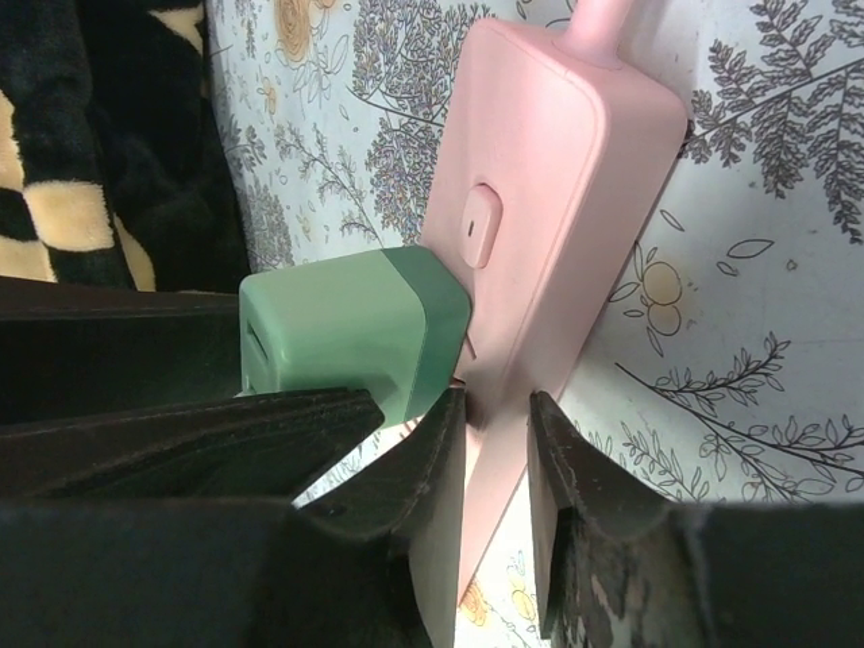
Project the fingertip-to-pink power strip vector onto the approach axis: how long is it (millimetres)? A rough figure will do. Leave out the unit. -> 10
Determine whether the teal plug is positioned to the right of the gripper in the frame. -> No
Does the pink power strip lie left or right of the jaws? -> right
